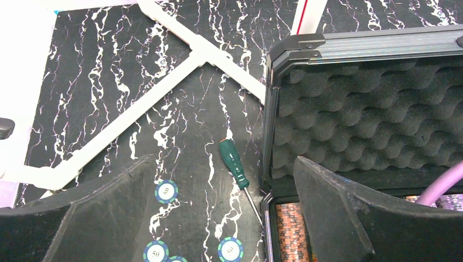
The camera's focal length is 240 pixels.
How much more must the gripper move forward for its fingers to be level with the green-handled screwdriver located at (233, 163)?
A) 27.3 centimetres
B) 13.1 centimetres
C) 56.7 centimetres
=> B
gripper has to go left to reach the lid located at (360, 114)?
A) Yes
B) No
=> B
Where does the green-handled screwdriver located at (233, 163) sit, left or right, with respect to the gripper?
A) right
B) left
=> A
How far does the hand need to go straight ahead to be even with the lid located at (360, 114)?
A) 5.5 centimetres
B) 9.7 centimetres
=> B
